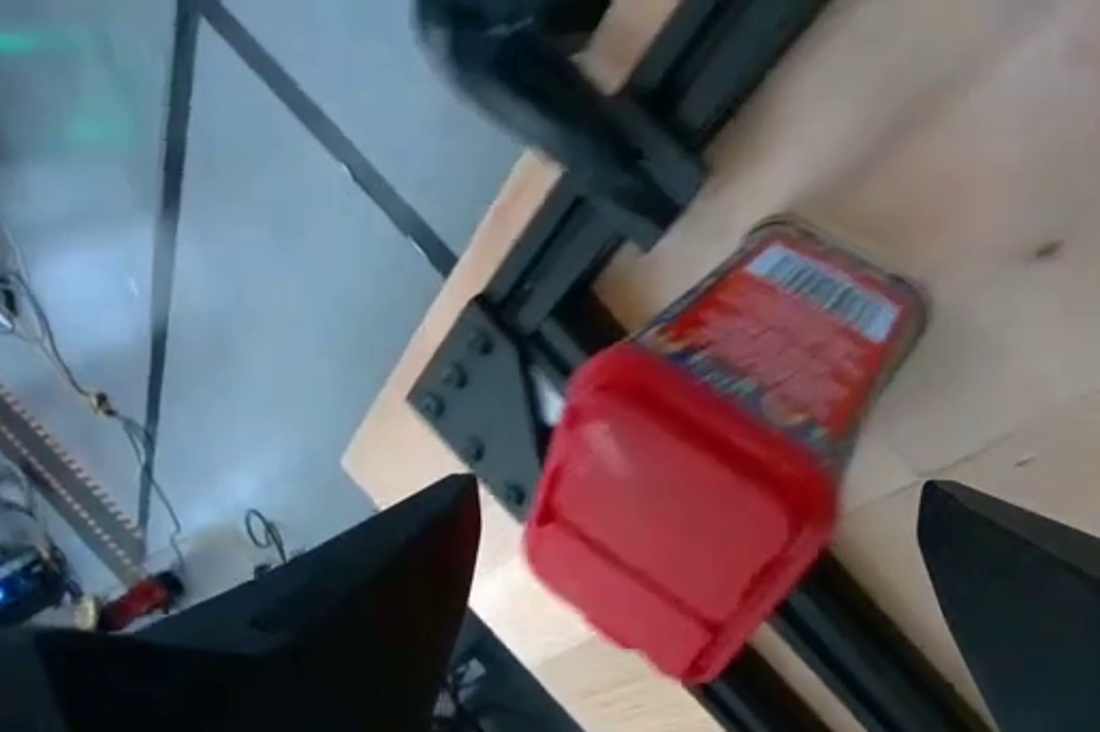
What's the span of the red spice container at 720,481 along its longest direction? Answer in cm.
9.7 cm

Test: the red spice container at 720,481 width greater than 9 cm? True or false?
False

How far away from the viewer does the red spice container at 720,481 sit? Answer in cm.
10.2 cm

